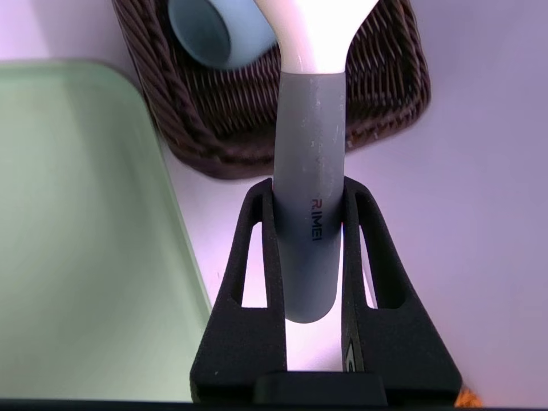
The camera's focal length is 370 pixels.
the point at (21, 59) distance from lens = 210 mm
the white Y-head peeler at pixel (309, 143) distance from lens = 103 mm
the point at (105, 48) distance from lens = 238 mm
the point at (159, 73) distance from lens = 152 mm
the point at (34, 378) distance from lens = 192 mm
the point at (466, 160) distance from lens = 258 mm
